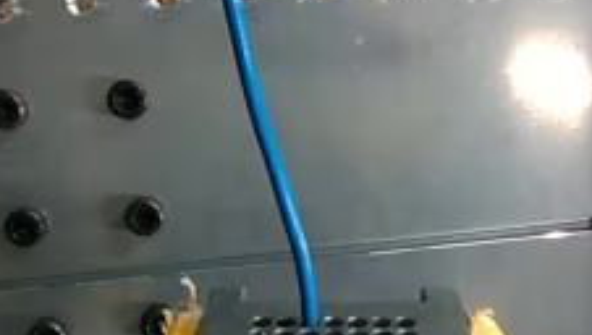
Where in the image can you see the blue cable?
[268,121]

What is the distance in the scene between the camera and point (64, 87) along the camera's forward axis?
20.5cm

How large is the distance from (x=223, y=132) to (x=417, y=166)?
5.2 cm

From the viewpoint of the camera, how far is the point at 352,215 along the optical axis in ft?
0.694

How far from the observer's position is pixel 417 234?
21.3 centimetres

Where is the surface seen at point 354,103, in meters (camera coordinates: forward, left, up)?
(0.207, -0.015, 0.017)

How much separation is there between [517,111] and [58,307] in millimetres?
133

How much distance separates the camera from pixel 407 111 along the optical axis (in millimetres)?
208

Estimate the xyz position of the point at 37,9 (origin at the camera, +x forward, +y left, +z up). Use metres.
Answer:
(0.202, 0.064, 0.039)

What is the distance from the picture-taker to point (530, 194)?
21.2cm

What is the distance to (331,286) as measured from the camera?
0.703 feet

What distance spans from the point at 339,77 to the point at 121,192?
6.4cm

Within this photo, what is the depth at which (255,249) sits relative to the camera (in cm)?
21.2

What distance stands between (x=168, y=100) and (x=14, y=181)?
0.045 metres

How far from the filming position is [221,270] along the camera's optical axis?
0.697ft
